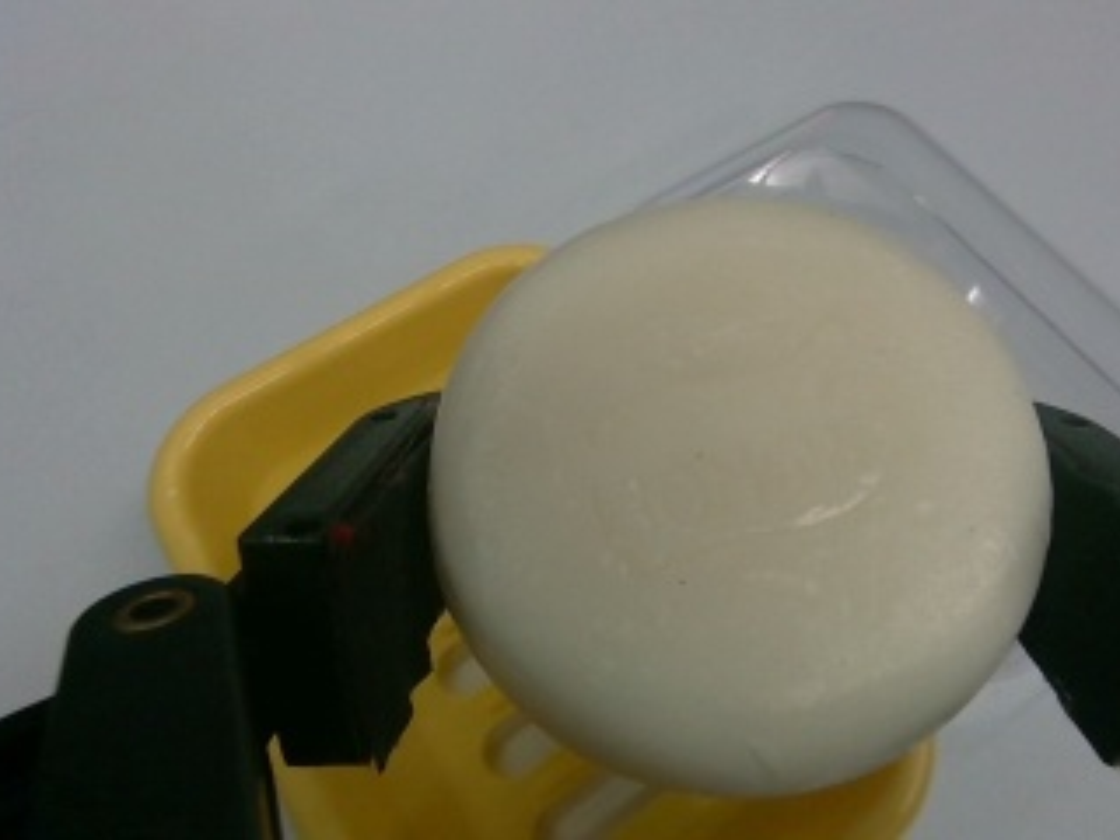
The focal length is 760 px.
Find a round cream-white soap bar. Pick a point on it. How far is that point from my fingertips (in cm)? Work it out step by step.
Where the fingertips would meet: pixel (712, 470), depth ≈ 11.4 cm
Round cream-white soap bar: pixel (743, 470), depth ≈ 7.2 cm
Forward = object depth - fingertip depth = 7.2 - 11.4 = -4.2 cm
Right of the fingertips ≈ -0.1 cm
Down from the fingertips ≈ -0.3 cm
Distance = sqrt(forward^2 + right^2 + down^2) = sqrt((-4.2)^2 + (-0.1)^2 + (-0.3)^2) = 4.2 cm
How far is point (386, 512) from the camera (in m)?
0.075
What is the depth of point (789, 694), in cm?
6.5
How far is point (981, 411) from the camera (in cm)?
7.5
